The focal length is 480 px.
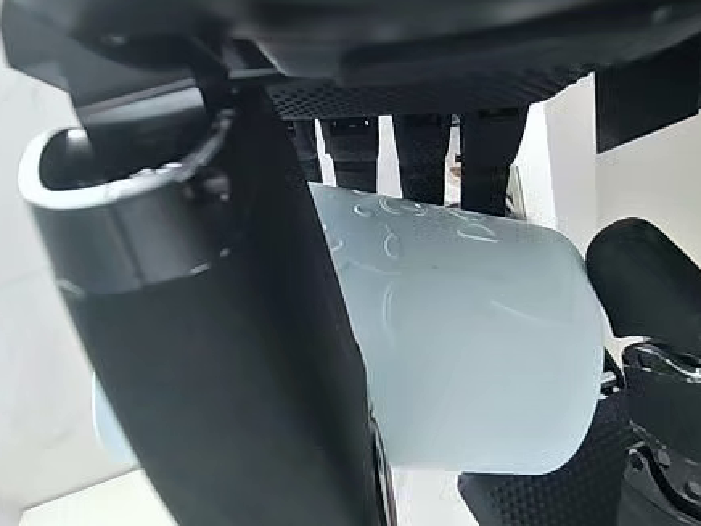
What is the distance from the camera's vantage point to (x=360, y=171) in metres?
0.147

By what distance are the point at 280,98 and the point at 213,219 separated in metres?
0.045

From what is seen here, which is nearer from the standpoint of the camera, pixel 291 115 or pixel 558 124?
pixel 291 115

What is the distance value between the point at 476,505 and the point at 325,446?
0.122 meters

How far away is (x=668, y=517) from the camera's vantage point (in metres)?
0.113

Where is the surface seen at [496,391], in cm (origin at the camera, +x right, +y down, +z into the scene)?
(3.1, 2.7, 10.3)

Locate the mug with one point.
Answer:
(476, 330)

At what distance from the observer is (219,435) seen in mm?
64

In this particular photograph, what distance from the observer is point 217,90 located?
5.5 centimetres

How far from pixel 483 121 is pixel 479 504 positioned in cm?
12.5

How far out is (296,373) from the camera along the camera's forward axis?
0.064m

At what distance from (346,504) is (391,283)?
4.1cm

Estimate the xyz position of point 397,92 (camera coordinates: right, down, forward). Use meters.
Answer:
(0.009, -0.030, 0.085)

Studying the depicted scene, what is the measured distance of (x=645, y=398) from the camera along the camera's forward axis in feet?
0.370

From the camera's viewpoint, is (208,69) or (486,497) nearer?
(208,69)

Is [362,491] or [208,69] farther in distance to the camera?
[362,491]

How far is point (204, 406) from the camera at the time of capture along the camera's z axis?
62 mm

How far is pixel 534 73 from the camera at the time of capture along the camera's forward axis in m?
0.077
